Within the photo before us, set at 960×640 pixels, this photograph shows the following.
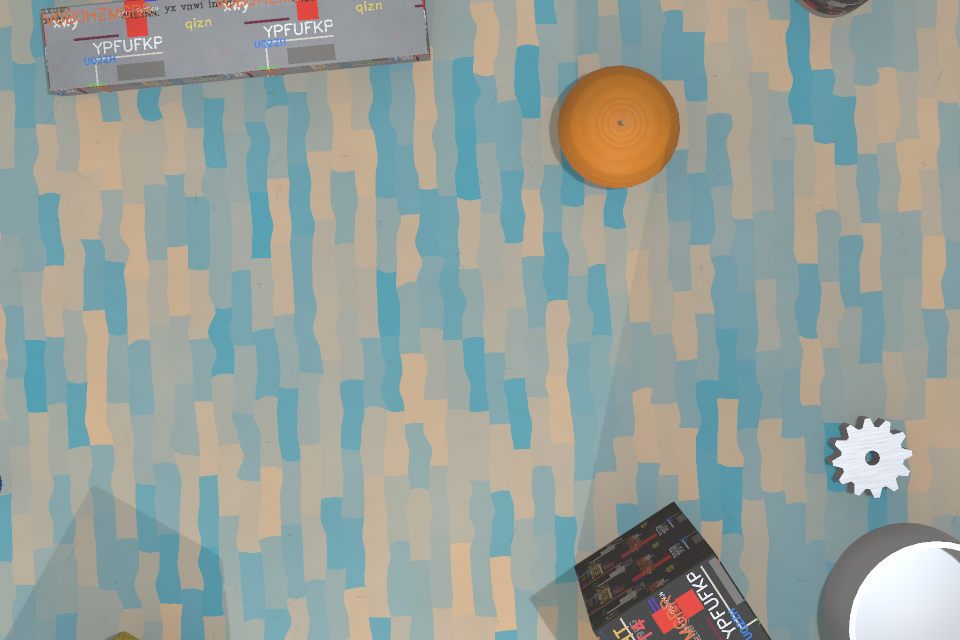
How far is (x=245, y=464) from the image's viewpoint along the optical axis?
1137mm

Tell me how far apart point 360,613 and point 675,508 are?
0.574ft

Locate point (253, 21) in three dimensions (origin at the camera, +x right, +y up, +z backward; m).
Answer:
(-0.114, 0.151, -1.095)

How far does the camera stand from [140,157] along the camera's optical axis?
1134 mm

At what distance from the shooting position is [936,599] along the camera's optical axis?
113.3 cm

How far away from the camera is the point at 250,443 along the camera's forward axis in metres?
1.137

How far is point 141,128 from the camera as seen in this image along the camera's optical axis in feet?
3.719

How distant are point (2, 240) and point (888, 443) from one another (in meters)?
0.472

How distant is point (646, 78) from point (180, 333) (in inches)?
10.88

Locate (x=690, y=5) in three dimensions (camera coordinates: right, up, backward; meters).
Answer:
(0.110, 0.164, -1.131)

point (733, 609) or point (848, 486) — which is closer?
point (733, 609)

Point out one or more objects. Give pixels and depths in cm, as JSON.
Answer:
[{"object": "box", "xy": [223, 40], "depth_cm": 109.6}]

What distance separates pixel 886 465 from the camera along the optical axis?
43.93 inches

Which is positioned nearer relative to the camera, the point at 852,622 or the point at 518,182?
the point at 852,622

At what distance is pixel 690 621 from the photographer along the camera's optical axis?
3.061 ft

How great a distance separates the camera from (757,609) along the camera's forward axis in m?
1.138

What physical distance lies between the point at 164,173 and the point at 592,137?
0.228 meters

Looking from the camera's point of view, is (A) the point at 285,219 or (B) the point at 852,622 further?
(A) the point at 285,219
